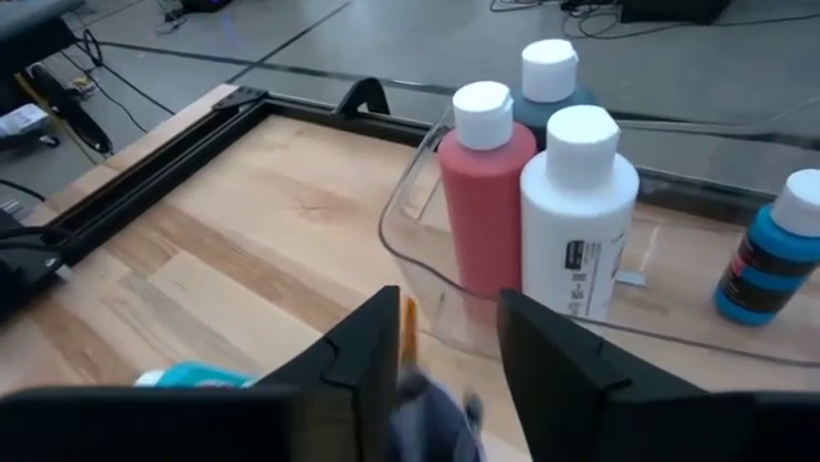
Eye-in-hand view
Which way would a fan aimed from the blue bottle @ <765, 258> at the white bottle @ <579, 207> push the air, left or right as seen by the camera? left
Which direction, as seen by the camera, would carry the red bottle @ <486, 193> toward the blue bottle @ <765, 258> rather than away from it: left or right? right
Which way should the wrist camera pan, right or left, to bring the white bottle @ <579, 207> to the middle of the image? right
